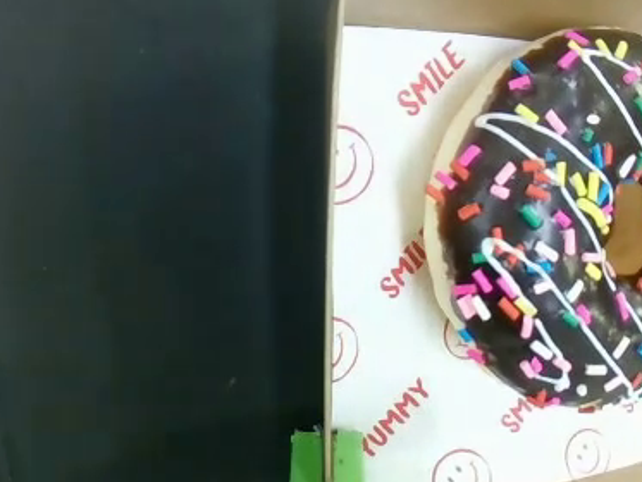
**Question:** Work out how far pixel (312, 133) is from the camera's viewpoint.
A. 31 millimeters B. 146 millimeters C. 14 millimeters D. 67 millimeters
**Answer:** B. 146 millimeters

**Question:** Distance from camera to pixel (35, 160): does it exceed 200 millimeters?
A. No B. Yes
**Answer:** A. No

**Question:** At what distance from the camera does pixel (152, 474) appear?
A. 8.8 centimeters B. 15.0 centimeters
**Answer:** B. 15.0 centimeters

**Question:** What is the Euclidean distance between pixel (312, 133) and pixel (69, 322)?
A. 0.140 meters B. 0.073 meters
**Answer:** B. 0.073 meters

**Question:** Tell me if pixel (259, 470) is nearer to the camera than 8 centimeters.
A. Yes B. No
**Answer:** B. No

